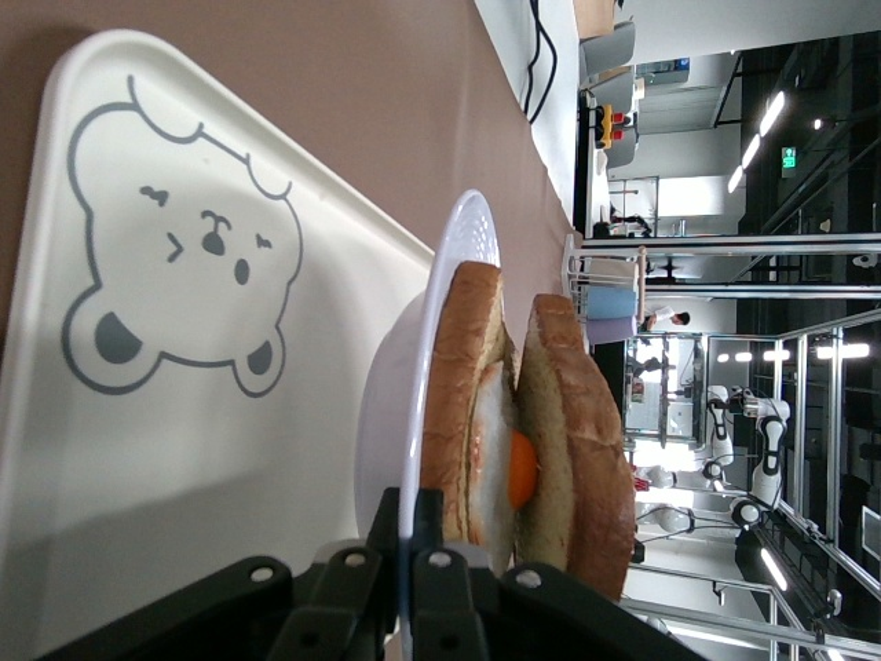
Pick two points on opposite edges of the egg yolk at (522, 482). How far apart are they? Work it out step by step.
Actual size ≈ 2.7 cm
Edges: (521, 509), (525, 437)
Size in pixels = √((525 − 521)² + (509 − 437)²) = 72 px
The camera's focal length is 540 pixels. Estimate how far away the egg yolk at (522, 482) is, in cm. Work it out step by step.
Depth = focal length × actual size ÷ size in pixels = 540 × 2.7 ÷ 72 = 20.2 cm
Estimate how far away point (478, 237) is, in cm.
24.3
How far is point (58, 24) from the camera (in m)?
0.151
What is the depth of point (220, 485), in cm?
21.2
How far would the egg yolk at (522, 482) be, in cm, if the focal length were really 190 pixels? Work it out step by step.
Depth = focal length × actual size ÷ size in pixels = 190 × 2.7 ÷ 72 = 7.1 cm
